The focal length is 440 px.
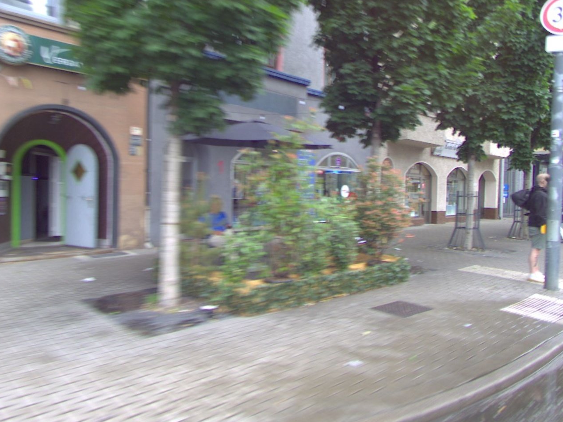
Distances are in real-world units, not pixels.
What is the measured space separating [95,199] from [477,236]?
37.2 ft

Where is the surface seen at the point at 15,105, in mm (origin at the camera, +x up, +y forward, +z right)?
(1810, 7323, -4746)

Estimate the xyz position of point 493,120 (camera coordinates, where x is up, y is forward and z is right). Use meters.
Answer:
(2.08, 11.05, 4.99)

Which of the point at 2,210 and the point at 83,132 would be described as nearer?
the point at 2,210

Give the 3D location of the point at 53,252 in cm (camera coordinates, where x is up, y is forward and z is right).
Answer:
(-76, 793, -433)

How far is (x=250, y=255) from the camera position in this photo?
5.44 meters

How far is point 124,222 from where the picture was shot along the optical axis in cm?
900

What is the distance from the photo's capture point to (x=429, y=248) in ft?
36.4

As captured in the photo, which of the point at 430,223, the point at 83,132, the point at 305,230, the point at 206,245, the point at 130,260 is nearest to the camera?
the point at 305,230

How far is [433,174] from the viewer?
775 inches

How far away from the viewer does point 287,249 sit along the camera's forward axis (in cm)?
558

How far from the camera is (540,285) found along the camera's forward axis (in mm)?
7555

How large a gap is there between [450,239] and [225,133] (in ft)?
30.6

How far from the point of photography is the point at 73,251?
822cm

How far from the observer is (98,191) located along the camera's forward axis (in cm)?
897

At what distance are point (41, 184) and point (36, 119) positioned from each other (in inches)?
166

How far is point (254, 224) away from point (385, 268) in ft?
8.06

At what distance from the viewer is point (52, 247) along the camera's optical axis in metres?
8.43

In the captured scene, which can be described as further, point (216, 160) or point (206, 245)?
point (216, 160)

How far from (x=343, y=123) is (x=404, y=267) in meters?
2.84

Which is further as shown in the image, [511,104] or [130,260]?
[511,104]

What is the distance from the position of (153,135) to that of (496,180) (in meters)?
20.9

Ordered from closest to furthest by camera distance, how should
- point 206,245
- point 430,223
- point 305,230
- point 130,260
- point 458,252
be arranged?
point 305,230, point 206,245, point 130,260, point 458,252, point 430,223
